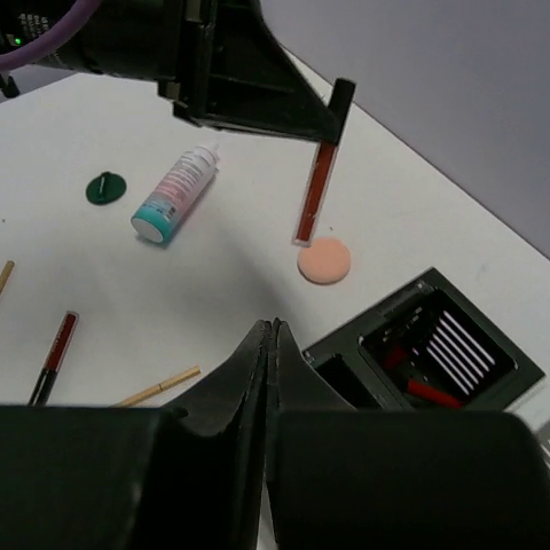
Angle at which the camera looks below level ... 56°
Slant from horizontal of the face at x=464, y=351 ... 89°
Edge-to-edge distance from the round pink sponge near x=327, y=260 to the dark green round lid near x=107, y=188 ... 248 millimeters
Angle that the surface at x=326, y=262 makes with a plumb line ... 88°
